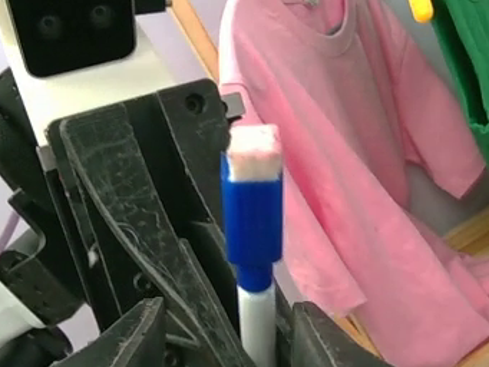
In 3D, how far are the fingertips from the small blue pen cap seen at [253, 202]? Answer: Close to 4.3 centimetres.
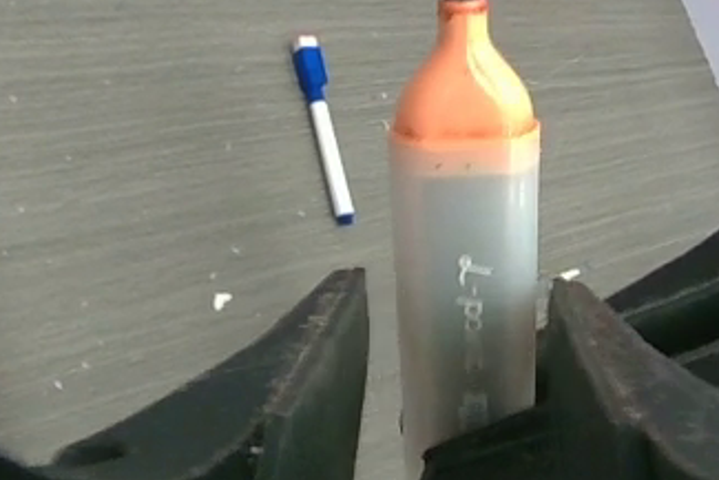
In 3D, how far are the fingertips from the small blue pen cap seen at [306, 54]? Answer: Close to 36.0 centimetres.
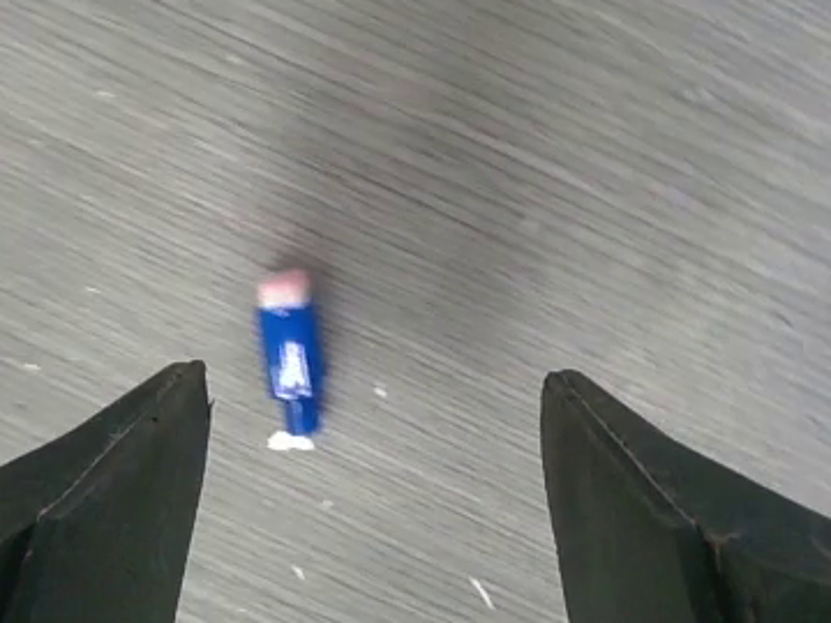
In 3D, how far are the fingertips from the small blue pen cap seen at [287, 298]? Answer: Close to 7.3 centimetres.
